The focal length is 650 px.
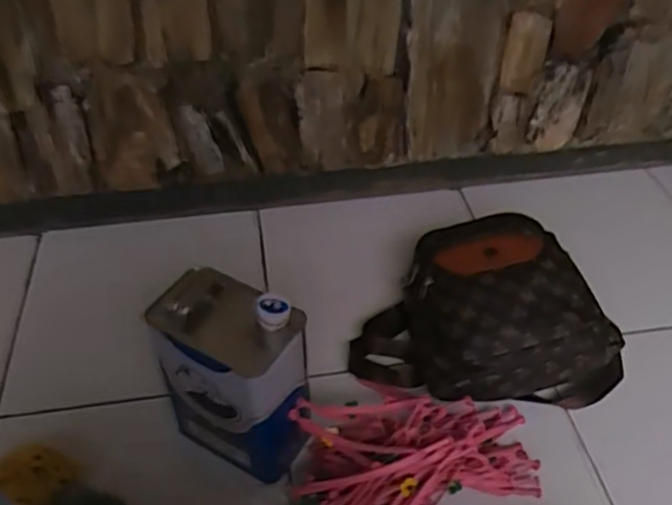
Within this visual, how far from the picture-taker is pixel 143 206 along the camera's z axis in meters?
1.143

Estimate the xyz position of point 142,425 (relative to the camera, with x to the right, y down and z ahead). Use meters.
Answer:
(-0.263, 0.235, 0.882)

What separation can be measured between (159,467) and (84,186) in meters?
0.520

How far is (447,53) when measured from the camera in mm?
1052

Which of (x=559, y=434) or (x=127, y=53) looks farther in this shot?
(x=127, y=53)

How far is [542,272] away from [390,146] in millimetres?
407

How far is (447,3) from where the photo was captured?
990mm

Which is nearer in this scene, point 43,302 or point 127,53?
point 127,53

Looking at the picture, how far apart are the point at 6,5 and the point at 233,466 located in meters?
0.700

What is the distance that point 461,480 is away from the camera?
80.5cm

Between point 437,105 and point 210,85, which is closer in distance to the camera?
point 210,85

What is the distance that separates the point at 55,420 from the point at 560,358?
680mm

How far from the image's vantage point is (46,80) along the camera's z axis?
3.207ft

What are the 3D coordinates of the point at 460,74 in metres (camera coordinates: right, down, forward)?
(0.209, -0.298, 1.086)

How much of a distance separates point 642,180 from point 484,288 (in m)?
0.546

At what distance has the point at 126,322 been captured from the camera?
124.0cm

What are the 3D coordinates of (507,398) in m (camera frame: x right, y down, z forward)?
(0.237, 0.202, 0.896)

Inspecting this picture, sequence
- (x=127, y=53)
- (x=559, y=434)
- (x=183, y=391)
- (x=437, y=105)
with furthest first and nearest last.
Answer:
(x=437, y=105)
(x=127, y=53)
(x=559, y=434)
(x=183, y=391)

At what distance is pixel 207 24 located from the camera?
1.085m

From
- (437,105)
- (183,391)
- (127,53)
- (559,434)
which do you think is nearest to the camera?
(183,391)

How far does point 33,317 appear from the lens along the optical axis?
1.200 meters

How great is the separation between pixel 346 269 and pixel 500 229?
13.94 inches

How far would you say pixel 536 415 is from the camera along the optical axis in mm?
891
